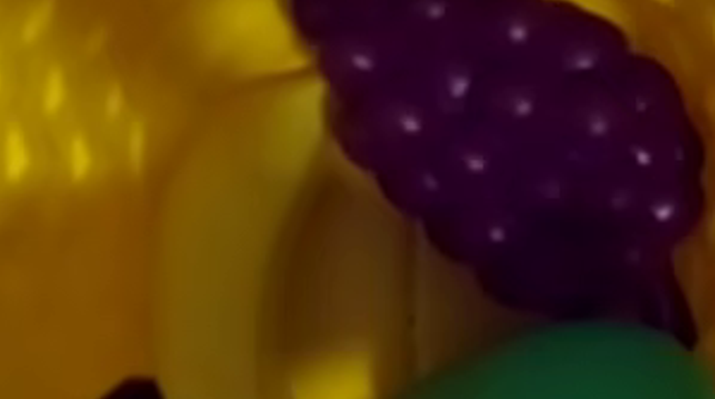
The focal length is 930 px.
[request] dist point [560, 161] to the purple grapes at [503, 118]?
[reply] 1.6 centimeters.
[request] What is the depth value of the banana at [228, 309]?
[reply] 23.7 centimeters.
[request] How far is point [610, 206] located from the banana at [228, 309]?
[reply] 10.0 centimeters.
[request] Please verify whether the lens is less than 10 centimeters from point [560, 161].
[reply] No.
[request] point [49, 1] further than 8 centimeters from cam
[reply] Yes.
[request] How far is point [49, 1] away from point [402, 189]?
[reply] 8.9 centimeters.
